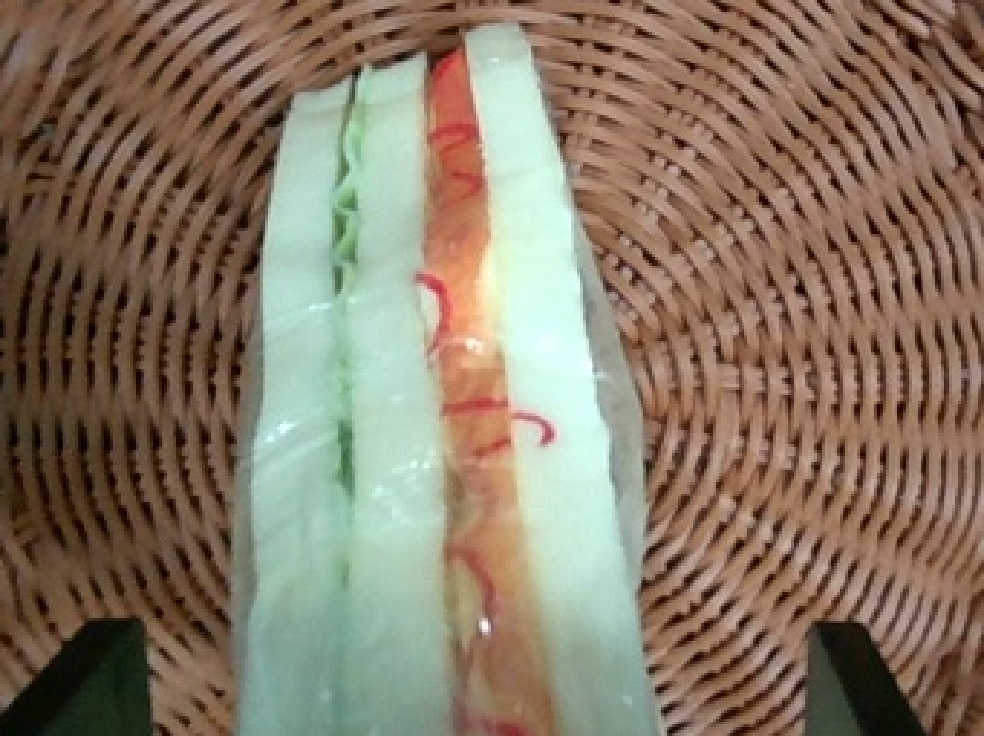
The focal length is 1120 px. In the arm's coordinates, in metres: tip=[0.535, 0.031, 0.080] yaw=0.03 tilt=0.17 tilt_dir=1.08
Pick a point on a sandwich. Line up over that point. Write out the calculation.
Sandwich: pixel (454, 555)
Where the gripper would land: (487, 638)
Error right in the image ≈ -0.004 m
Error up in the image ≈ 0.019 m
Image right, in the arm's axes = (cos(yaw), sin(yaw)) = (cos(0.03), sin(0.03)) = (1.000, 0.030)
Image up, in the arm's axes = (-sin(yaw), cos(yaw)) = (-0.030, 1.000)
Move = error right × image right + error up × image up = -0.004 × (1.000, 0.030) + 0.019 × (-0.030, 1.000) = (-0.005, 0.019) m
Target = tip + move = (0.535, 0.031) + (-0.005, 0.019) = (0.530, 0.050) m
Length of the move = √((-0.005)² + 0.019²) = 0.01965 m
Lined up before moving (within 0.02 m)? 0.01965 < 0.02, so yes
